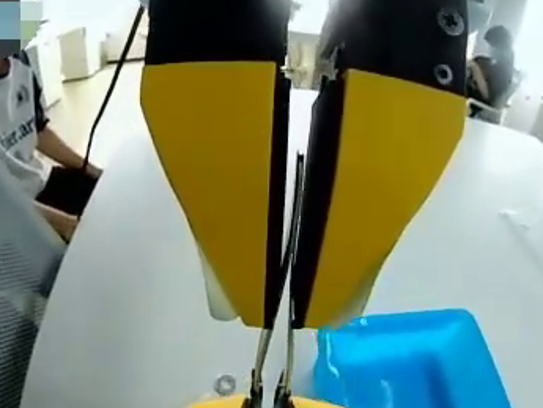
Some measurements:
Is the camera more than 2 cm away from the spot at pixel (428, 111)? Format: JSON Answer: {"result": true}
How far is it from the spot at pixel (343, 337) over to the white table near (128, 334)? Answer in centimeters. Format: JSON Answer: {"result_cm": 15.9}
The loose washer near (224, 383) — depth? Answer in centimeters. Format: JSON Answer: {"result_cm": 20.1}
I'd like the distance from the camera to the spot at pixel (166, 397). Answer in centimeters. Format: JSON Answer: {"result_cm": 18.7}
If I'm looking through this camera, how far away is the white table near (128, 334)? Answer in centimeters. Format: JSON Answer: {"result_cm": 22.2}
